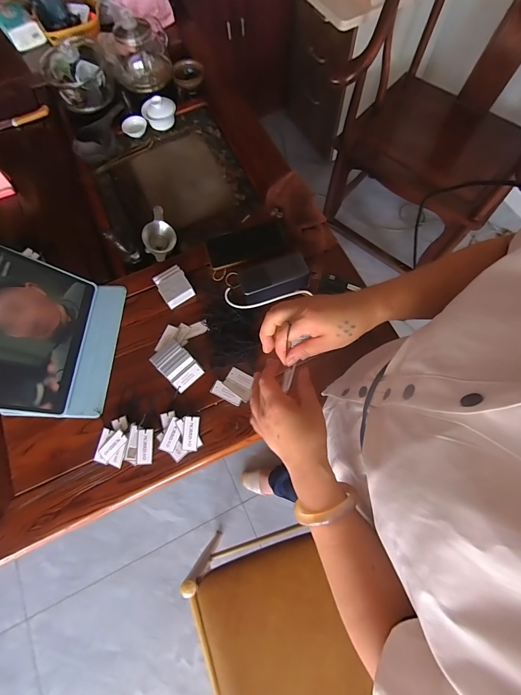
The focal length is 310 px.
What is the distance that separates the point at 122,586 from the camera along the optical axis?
121.2 centimetres

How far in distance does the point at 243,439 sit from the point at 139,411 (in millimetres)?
192

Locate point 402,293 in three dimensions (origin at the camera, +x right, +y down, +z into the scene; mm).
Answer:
(156, -60, 344)

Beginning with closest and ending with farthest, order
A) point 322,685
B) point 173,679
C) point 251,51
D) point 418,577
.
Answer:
point 418,577 → point 322,685 → point 173,679 → point 251,51

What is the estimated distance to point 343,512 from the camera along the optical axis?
0.314 metres

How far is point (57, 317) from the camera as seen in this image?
0.581 metres

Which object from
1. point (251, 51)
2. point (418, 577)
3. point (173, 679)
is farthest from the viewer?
point (251, 51)

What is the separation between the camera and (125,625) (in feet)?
3.884

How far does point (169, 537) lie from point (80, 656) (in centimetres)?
51.2

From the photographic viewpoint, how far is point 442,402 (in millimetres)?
215

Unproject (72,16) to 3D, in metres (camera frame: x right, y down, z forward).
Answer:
(-0.541, -0.952, 0.875)

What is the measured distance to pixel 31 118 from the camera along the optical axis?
2.706ft

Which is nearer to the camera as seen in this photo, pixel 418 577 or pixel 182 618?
pixel 418 577

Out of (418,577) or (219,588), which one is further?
(219,588)

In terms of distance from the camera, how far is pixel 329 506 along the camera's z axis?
311 mm

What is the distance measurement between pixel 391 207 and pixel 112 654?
2.274 m

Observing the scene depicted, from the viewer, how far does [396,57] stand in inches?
48.59

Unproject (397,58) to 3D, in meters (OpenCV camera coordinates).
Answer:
(0.553, -1.172, 1.242)

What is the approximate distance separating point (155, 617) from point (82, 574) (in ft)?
1.094

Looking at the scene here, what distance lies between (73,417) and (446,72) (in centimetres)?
185.3

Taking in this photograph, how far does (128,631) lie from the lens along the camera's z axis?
1.178 metres

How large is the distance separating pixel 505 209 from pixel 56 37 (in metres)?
1.765

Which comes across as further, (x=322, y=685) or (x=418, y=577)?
(x=322, y=685)
